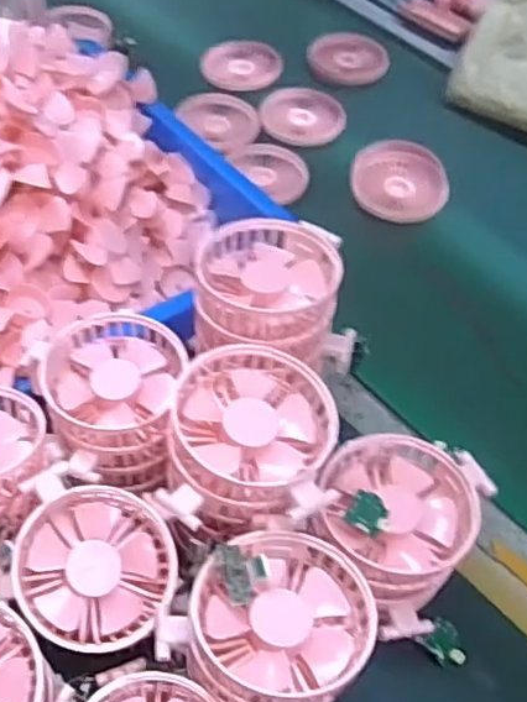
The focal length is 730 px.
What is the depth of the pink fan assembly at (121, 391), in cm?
46.8
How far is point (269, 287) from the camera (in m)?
0.457
